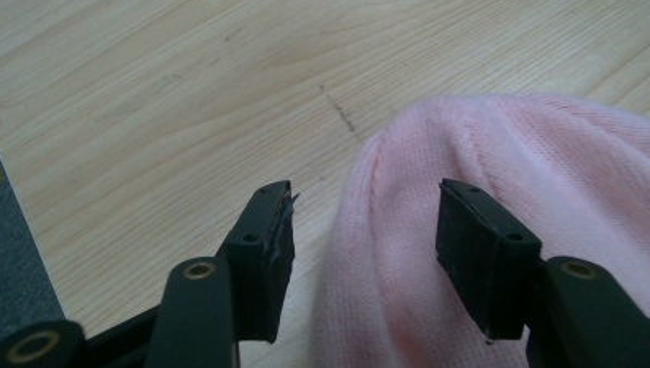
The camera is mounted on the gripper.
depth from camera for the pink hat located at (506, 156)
Roughly 13.3 centimetres.
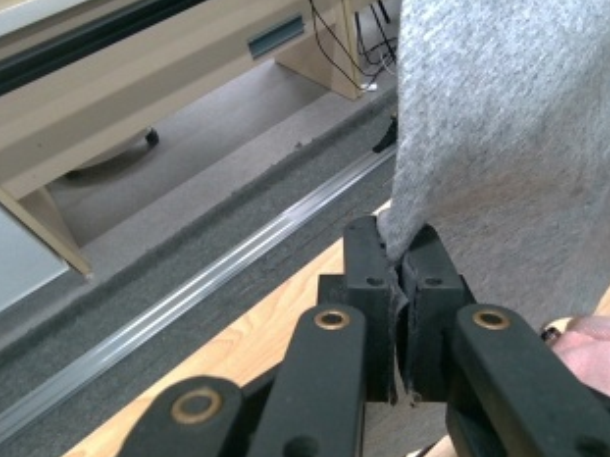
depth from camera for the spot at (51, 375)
Roughly 117.9 centimetres.
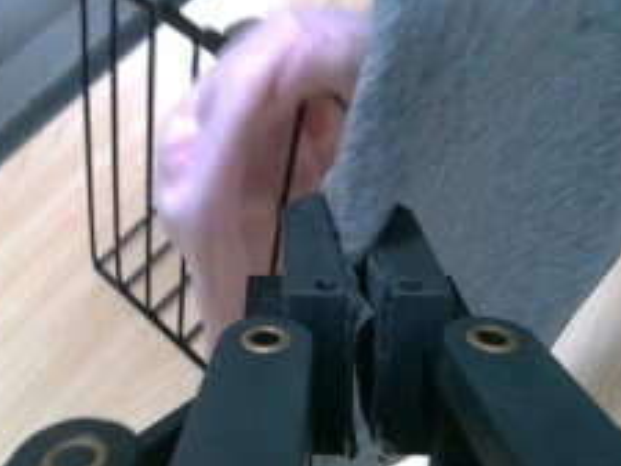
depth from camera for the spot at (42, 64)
Roughly 147.5 centimetres.
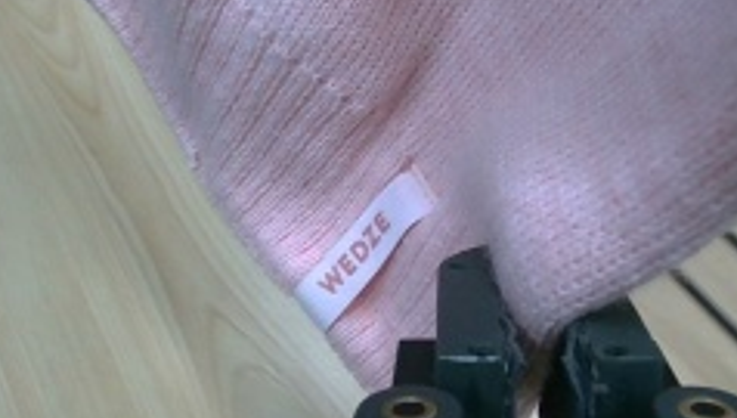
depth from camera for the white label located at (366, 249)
Roughly 15.1 centimetres.
